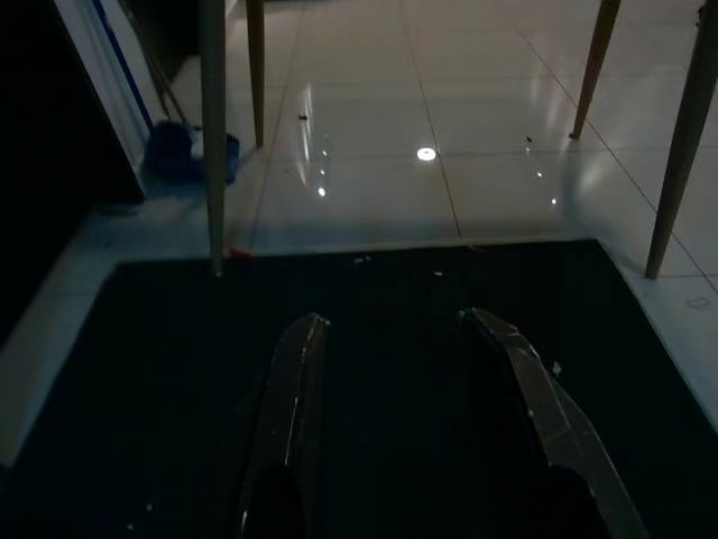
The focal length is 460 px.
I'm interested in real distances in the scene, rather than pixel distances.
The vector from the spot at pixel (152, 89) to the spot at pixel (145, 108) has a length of 0.097 m.
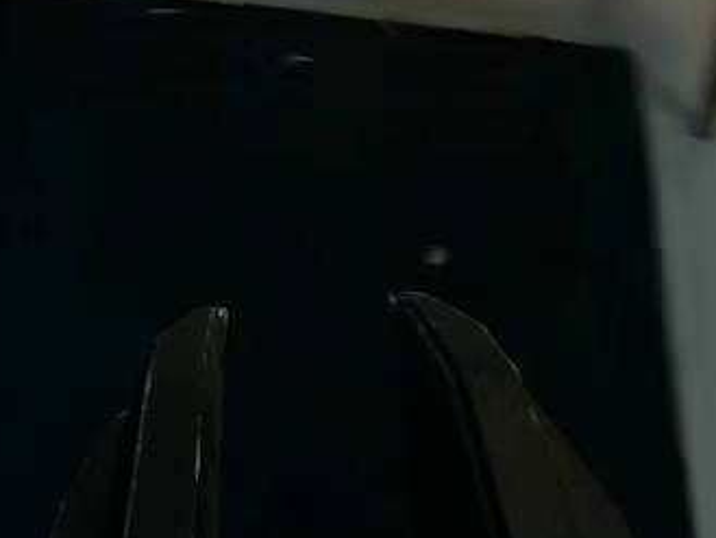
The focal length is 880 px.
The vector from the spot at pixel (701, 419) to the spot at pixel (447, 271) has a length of 0.285 m.
